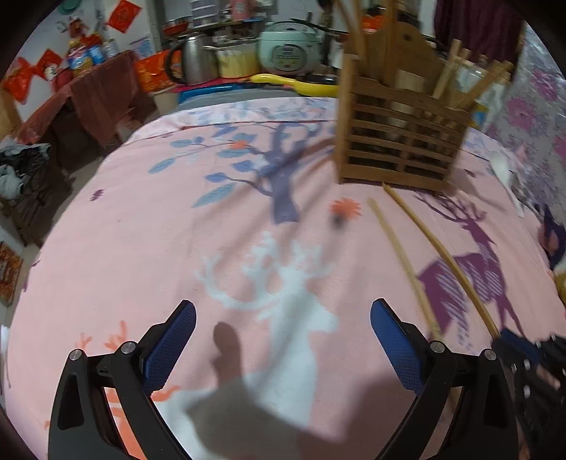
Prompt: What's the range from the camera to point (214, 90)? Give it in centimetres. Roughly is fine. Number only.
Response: 60

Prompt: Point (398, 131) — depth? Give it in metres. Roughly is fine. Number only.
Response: 0.17

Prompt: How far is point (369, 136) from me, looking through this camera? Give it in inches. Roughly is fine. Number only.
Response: 7

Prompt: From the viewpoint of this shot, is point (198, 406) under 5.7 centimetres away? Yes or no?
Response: no

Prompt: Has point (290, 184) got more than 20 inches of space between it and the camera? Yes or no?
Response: no

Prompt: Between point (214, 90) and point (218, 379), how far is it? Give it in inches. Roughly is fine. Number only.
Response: 32

